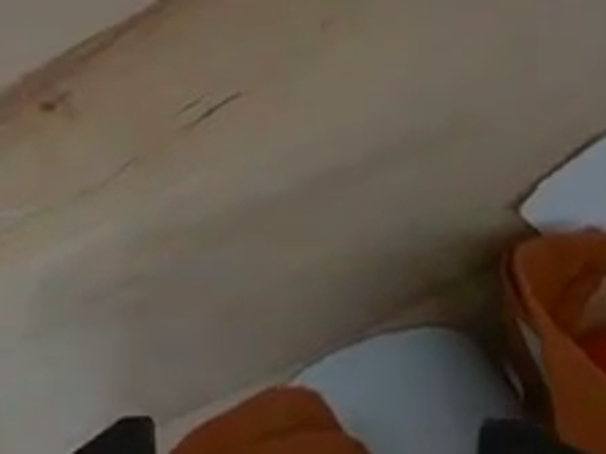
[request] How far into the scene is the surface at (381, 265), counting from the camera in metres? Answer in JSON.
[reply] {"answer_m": 0.262}
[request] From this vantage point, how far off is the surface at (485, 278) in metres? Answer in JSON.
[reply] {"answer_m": 0.282}
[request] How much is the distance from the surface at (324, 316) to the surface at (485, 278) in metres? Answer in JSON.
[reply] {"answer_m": 0.053}
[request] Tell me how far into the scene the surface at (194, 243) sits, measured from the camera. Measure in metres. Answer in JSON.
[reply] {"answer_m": 0.231}
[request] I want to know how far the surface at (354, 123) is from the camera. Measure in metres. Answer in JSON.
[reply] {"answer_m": 0.219}
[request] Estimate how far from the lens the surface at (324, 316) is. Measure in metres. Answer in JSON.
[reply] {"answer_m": 0.271}
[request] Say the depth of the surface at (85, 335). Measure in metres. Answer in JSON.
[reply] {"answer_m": 0.244}
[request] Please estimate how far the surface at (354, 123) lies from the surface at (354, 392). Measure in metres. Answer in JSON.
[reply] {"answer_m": 0.095}
